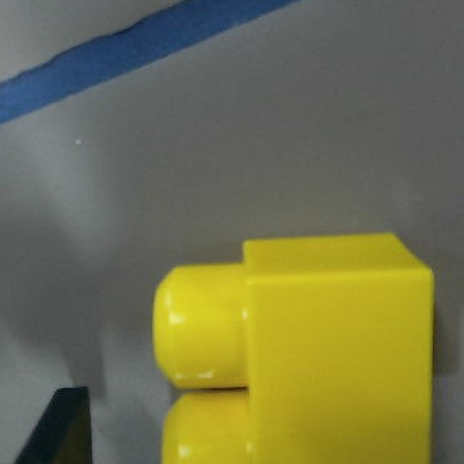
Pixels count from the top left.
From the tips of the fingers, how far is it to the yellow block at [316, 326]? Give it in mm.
39 mm from the fingertips.
